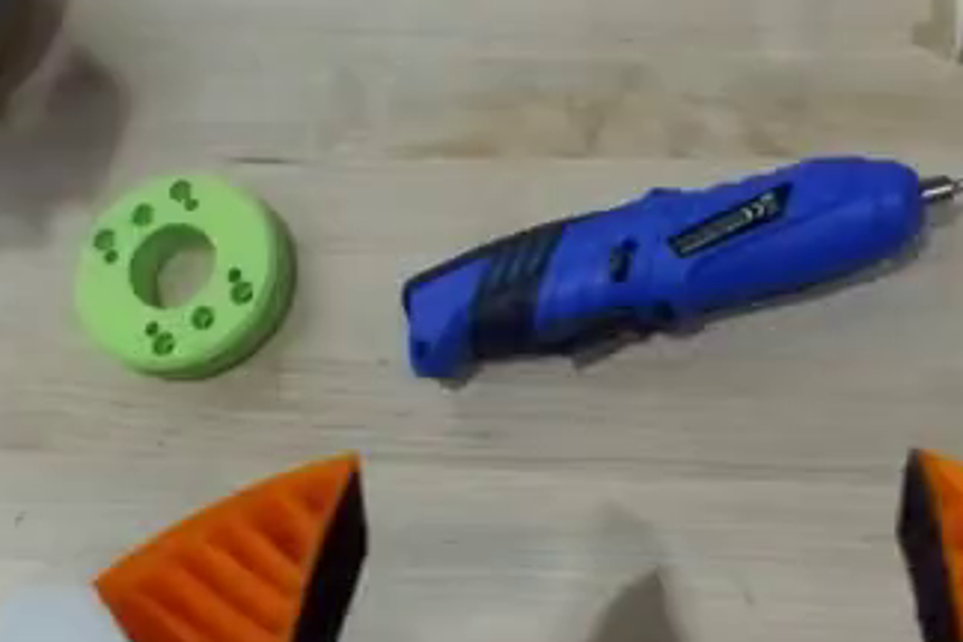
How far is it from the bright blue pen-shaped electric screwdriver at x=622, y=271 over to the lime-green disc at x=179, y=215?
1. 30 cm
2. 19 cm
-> 2.
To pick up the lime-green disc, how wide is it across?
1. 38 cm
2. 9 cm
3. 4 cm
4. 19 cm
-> 2.
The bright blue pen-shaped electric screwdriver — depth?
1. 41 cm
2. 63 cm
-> 1.
